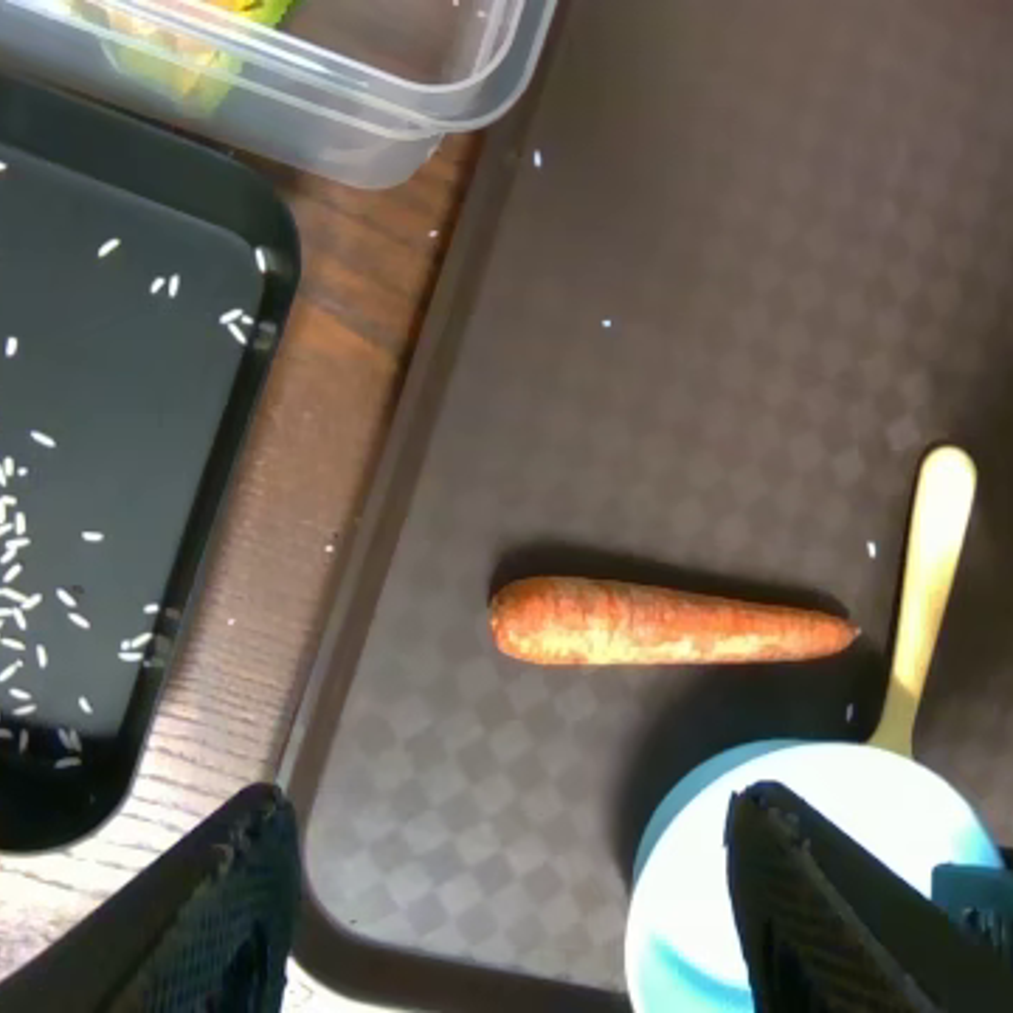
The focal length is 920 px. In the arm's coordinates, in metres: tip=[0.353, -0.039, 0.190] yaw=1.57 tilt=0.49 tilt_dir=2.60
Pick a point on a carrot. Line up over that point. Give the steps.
Carrot: at (569, 620)
Spot straight below the gripper: (335, 591)
Gap right in the picture ~ 0.070 m
Gap up in the picture ~ -0.008 m
Picture right, in the arm's axes = (cos(yaw), sin(yaw)) = (cos(1.57), sin(1.57)) = (0.001, 1.000)
Picture up, in the arm's axes = (-sin(yaw), cos(yaw)) = (-1.000, 0.001)
Move = gap right * picture right + gap up * picture up = 0.070 * (0.001, 1.000) + (-0.008) * (-1.000, 0.001) = (0.008, 0.070) m
Target = tip + move = (0.353, -0.039) + (0.008, 0.070) = (0.361, 0.031) m
Distance to move = sqrt(0.008**2 + 0.070**2) = 0.070 m
Lined up before moving (within 0.02 m)? 0.070 >= 0.02, so no
